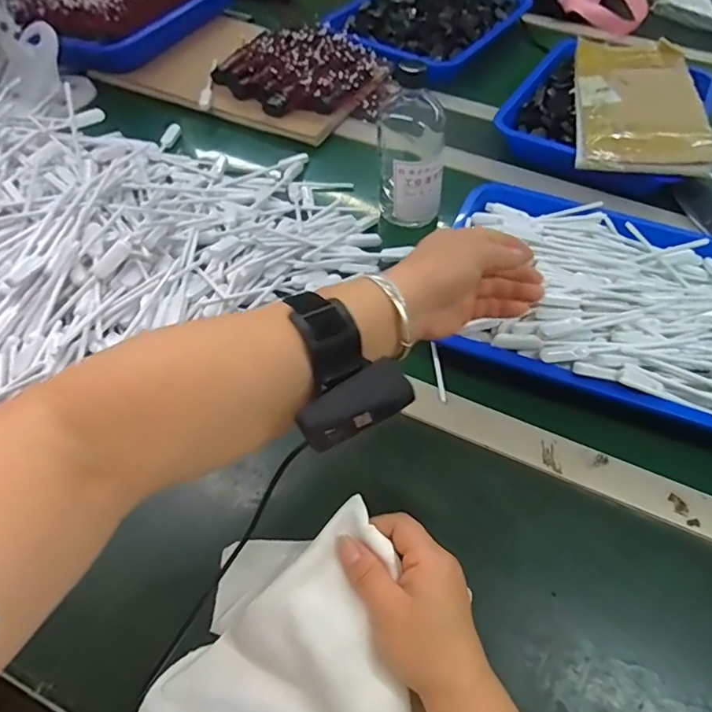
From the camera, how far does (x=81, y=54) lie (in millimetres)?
857

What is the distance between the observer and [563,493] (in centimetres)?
40.3

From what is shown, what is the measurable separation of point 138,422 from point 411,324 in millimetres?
174

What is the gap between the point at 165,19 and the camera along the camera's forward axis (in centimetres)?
86.6

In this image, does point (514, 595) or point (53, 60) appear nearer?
point (514, 595)

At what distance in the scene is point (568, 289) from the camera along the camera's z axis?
472 mm

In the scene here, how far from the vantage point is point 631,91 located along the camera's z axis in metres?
0.691

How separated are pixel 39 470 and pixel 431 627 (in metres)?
0.221

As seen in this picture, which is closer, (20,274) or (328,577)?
(328,577)

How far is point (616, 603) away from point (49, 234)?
62.4 cm

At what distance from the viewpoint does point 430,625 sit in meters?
0.293

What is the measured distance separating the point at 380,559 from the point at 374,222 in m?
0.430

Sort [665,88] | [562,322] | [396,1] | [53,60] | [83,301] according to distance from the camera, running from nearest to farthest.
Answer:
[562,322]
[83,301]
[665,88]
[53,60]
[396,1]

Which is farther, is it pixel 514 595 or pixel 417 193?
pixel 417 193

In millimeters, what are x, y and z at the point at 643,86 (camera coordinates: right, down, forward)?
(414, -385, 693)

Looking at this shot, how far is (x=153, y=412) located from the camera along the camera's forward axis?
0.917ft

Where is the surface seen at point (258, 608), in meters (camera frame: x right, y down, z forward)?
(-0.060, 0.160, 0.327)

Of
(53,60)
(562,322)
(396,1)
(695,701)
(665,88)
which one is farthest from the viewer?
(396,1)

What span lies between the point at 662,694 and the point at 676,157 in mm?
579

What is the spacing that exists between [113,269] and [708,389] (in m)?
0.579

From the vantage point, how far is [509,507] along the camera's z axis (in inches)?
15.87

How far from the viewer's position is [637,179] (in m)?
0.624

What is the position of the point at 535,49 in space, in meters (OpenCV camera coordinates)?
(0.353, -0.596, 0.973)
